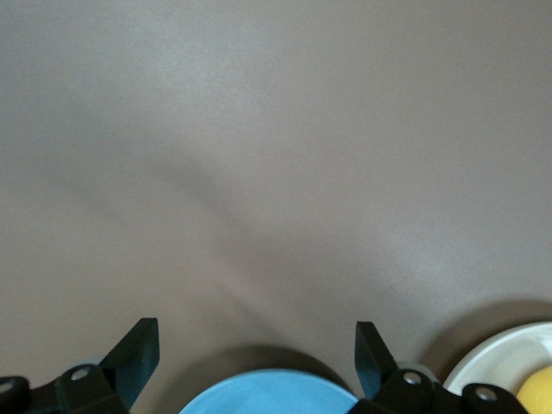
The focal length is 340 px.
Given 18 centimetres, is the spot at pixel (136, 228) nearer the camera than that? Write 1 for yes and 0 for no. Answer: 0
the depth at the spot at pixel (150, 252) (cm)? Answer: 27.4 centimetres
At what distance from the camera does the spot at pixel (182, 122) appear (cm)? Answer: 26.1 centimetres
